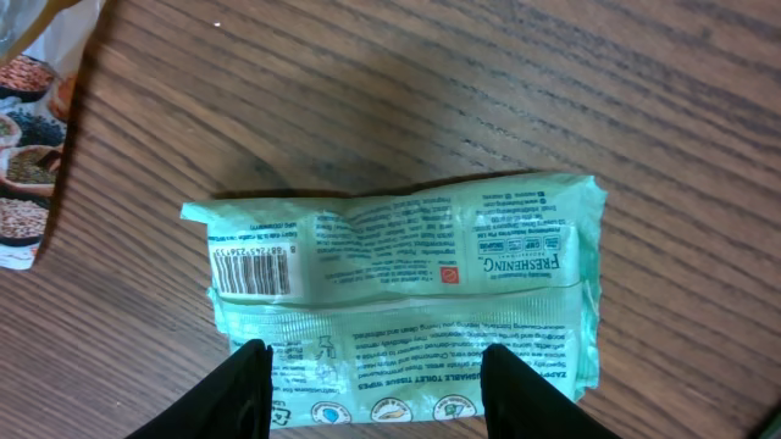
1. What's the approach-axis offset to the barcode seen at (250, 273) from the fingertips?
roughly 2.6 cm
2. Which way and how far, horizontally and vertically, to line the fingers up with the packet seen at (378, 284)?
0.2 cm left, then 0.6 cm up
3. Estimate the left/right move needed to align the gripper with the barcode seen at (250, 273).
4.0 cm left
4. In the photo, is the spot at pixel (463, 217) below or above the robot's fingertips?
above
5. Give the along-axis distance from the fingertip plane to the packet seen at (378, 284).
roughly 2.4 cm
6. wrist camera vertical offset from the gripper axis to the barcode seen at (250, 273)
0.8 cm up
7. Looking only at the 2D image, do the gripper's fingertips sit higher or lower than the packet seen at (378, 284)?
lower
